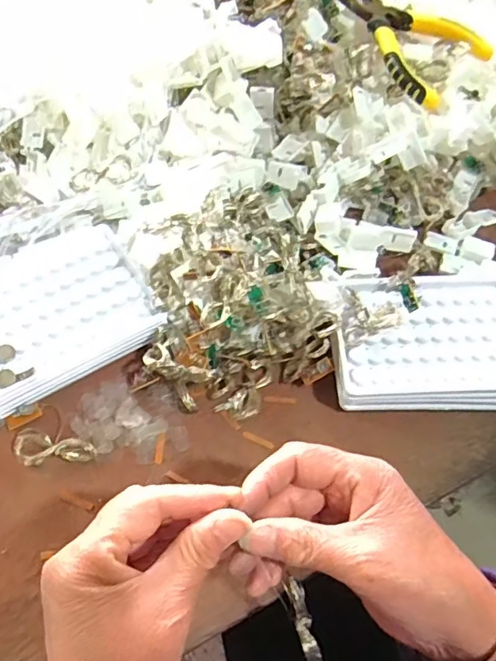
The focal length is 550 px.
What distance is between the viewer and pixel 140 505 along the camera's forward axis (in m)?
0.224

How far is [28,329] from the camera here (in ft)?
1.182

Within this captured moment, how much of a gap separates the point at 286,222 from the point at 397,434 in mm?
187

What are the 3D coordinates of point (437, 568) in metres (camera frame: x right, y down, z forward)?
(0.083, 0.104, 0.237)

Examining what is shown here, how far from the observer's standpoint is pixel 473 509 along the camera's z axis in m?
1.032

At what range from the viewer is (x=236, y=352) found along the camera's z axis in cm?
37.6

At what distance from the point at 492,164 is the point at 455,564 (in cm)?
39.2

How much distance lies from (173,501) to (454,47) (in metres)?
0.471

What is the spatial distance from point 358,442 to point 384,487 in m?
0.117

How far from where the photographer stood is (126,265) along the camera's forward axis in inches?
15.53

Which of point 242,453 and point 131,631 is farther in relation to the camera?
point 242,453

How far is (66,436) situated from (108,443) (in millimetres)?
27

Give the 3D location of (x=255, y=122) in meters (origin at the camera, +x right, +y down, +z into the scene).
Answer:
(0.006, -0.166, 0.452)

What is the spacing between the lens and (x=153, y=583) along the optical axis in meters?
0.215

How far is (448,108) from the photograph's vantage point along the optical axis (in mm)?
491

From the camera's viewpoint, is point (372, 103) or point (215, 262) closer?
point (215, 262)

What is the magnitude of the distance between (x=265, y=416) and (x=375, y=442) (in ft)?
0.251

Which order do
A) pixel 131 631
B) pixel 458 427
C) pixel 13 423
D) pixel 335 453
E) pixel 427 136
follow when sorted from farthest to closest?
pixel 427 136
pixel 458 427
pixel 13 423
pixel 335 453
pixel 131 631

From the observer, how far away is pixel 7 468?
33.1 cm

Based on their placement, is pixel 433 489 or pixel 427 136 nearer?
pixel 433 489

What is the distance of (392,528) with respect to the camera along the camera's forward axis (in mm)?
241

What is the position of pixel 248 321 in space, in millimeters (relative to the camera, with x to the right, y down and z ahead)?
(0, -6, 382)

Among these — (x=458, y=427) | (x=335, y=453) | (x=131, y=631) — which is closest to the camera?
(x=131, y=631)
